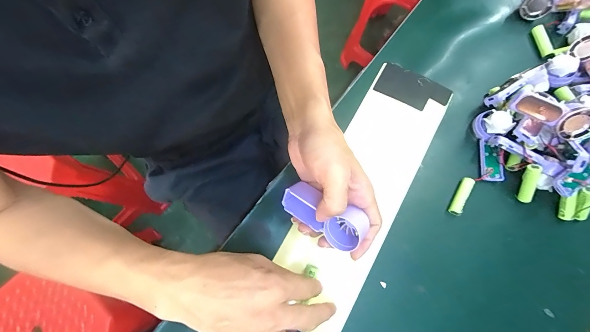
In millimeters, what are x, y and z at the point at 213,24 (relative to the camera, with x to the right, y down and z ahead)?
(-85, -148, 283)

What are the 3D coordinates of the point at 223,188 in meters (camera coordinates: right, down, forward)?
(-0.129, 0.042, 0.493)

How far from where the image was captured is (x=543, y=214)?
34.7 centimetres

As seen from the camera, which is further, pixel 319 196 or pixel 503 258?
pixel 503 258

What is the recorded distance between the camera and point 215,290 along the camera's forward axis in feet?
0.788

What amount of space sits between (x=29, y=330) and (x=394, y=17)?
179.8 cm

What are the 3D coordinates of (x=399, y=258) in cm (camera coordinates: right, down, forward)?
(13.0, 11.5, 33.8)

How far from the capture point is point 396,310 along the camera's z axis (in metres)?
0.323

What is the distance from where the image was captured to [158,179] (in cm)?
49.6

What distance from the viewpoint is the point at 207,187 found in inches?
19.16

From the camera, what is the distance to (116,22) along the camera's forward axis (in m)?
0.221

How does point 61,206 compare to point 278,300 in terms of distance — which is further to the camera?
point 61,206

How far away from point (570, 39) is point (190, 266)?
24.03 inches

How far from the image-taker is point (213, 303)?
0.239 meters

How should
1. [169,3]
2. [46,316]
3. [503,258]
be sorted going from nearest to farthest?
1. [169,3]
2. [503,258]
3. [46,316]

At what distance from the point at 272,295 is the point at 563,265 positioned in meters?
0.354

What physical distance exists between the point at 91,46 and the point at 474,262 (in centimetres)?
45.4

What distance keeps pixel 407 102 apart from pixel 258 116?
240 mm

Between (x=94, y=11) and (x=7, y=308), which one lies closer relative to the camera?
(x=94, y=11)

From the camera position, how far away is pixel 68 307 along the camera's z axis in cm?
60.2

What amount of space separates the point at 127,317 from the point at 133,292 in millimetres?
506

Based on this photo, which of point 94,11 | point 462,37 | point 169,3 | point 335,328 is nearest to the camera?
point 94,11

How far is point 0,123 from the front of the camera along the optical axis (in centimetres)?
22.0
